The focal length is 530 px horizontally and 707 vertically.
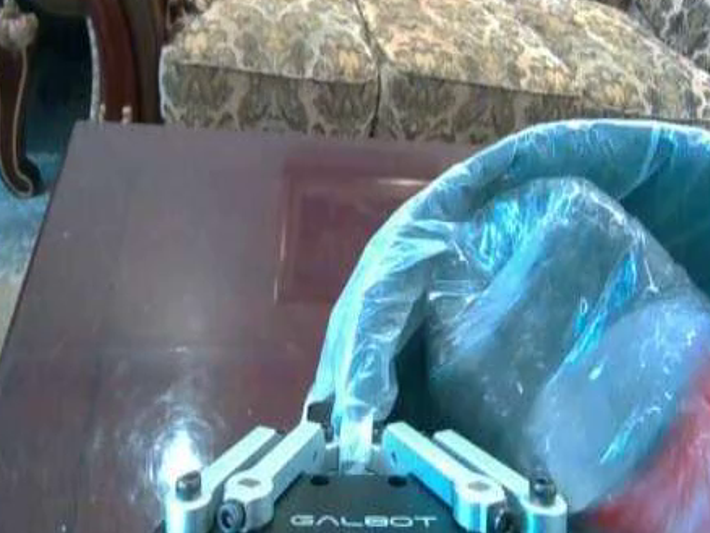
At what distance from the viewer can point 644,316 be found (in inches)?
7.63

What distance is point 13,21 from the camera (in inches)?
41.73

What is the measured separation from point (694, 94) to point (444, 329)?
1.587 m

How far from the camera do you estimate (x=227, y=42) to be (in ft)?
3.792

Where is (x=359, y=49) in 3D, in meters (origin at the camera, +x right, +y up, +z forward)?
(0.010, 0.396, 1.259)

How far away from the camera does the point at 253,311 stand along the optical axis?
60.6 centimetres

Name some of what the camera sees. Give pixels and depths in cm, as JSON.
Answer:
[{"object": "whitish bag liner", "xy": [443, 266], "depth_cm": 21.3}]

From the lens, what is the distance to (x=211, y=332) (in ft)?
1.880

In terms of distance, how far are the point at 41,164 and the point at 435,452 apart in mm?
1476

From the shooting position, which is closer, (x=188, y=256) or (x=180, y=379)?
(x=180, y=379)

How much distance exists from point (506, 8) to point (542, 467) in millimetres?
1622

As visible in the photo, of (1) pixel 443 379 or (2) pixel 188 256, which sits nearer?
(1) pixel 443 379

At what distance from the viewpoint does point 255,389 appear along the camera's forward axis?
1.758ft

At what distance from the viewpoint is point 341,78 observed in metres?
1.214

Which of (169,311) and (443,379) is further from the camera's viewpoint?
(169,311)

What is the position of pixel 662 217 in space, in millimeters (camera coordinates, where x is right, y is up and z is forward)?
(142, 17, 250)

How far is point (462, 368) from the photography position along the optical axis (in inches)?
7.91

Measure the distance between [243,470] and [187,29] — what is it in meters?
1.160
